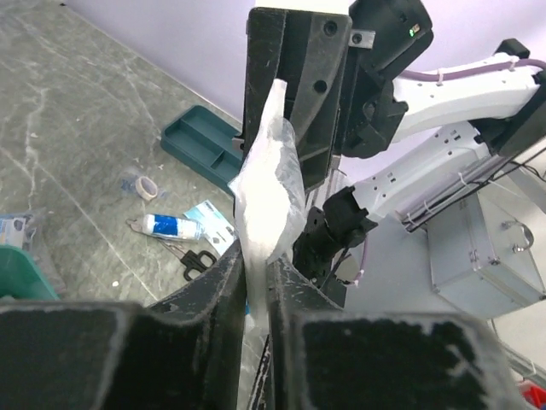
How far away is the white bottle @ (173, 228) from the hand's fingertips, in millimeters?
I'd put it at 366 millimeters.
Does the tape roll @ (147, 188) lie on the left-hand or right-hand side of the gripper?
Pretty sure it's left.
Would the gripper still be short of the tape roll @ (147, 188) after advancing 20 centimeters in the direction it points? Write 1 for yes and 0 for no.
1
